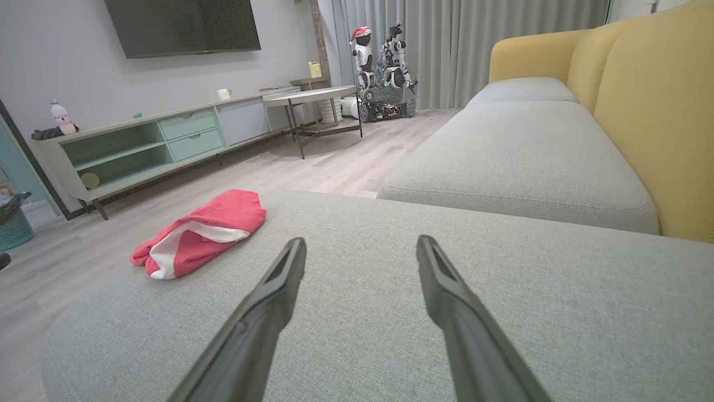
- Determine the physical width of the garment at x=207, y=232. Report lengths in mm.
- about 70mm
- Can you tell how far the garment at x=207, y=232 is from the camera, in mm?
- about 398mm
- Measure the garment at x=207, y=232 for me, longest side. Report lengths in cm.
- about 20.7cm
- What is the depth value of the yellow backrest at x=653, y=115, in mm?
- about 583mm
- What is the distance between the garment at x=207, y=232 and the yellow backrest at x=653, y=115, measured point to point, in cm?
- about 93.8cm
